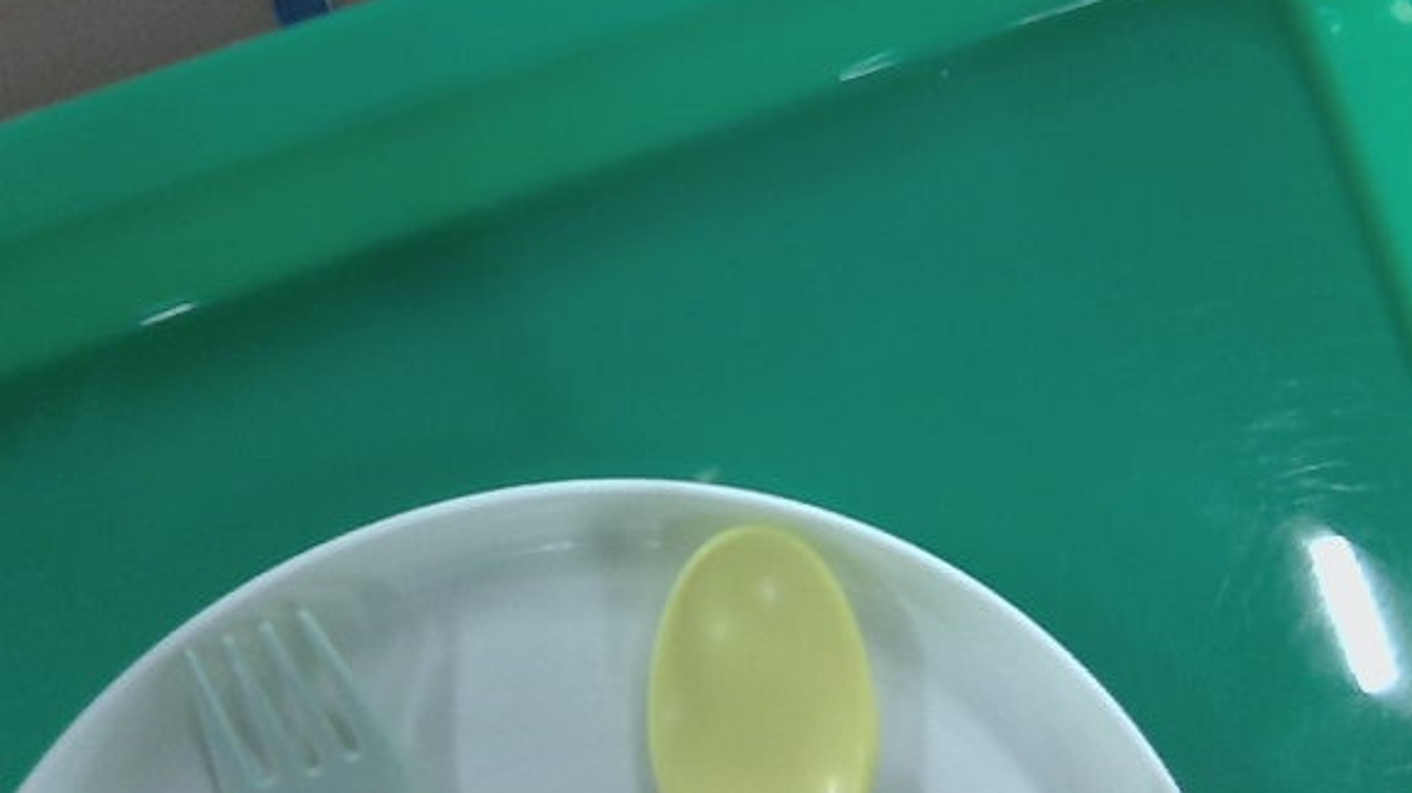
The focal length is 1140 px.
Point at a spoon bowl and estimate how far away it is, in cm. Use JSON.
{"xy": [762, 711], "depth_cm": 17.7}
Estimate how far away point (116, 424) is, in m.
0.174
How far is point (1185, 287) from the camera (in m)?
0.191
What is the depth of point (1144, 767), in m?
0.175
